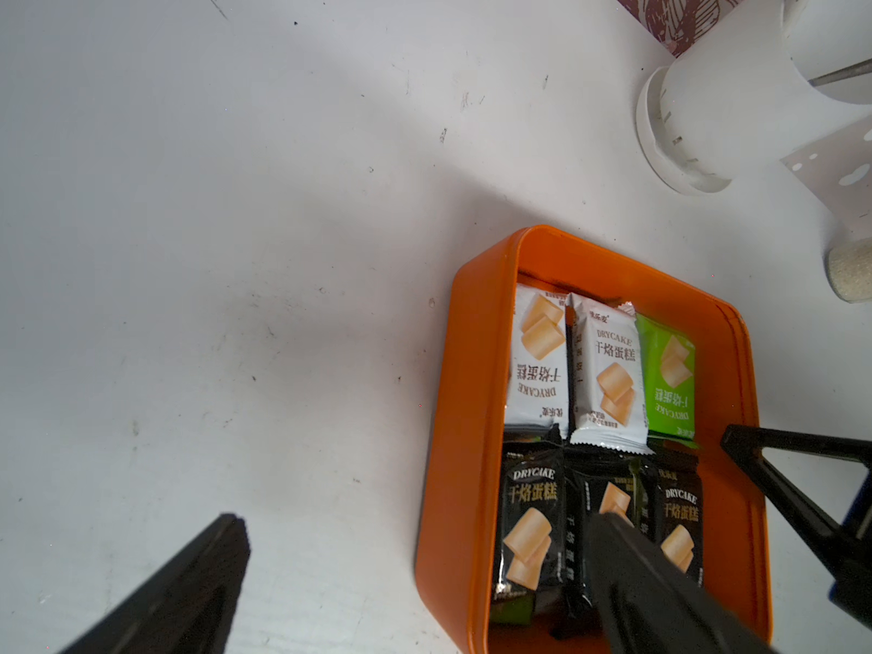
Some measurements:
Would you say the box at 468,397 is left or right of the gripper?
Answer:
Right.
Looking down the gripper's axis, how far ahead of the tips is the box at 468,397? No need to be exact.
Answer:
8 cm.
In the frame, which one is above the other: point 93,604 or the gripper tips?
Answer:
The gripper tips.
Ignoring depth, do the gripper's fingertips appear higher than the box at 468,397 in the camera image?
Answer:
No.
